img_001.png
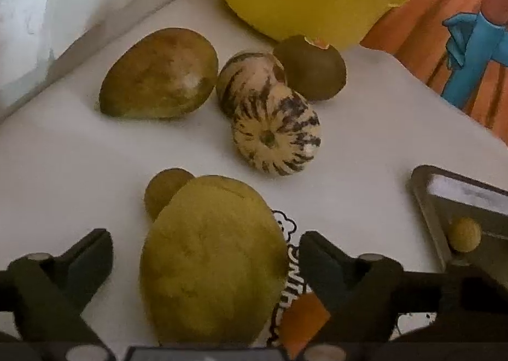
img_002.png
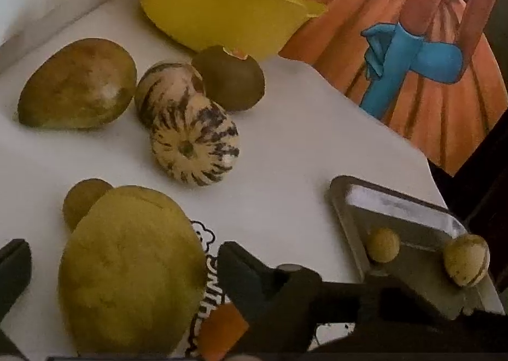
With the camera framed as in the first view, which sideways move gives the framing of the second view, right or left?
Right.
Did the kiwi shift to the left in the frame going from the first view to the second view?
Yes.
